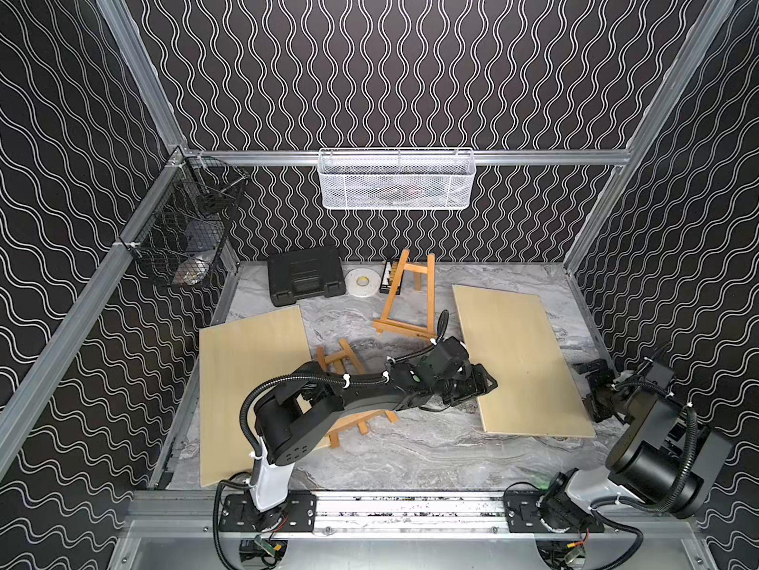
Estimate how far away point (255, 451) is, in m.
0.525
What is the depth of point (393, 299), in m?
0.991
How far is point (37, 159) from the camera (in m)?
0.551
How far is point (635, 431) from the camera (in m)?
0.478
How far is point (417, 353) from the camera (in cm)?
70.5
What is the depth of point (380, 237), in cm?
118.7
